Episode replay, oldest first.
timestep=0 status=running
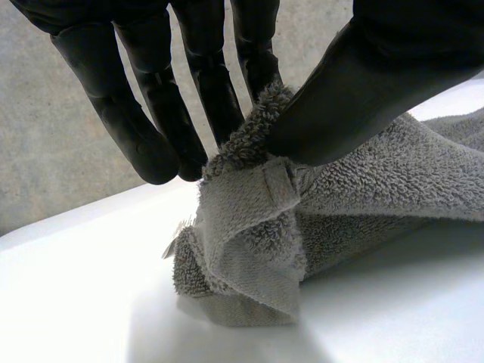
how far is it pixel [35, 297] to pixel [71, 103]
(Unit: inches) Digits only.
17.2
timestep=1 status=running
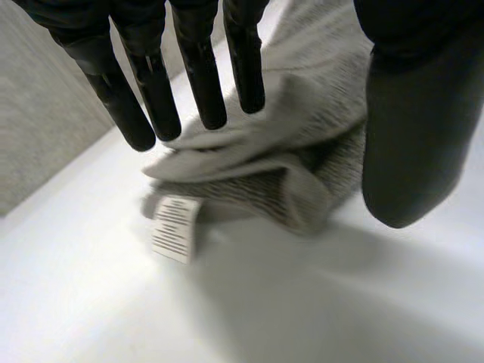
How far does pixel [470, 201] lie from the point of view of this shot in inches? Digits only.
9.1
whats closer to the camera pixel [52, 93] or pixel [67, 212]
pixel [67, 212]
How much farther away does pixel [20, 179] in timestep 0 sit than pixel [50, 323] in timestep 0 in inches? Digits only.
13.9
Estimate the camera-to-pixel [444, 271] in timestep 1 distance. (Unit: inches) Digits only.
8.0
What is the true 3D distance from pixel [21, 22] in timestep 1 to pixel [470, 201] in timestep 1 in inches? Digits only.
28.9
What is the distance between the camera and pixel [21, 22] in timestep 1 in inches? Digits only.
21.4
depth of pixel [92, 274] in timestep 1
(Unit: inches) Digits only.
13.0
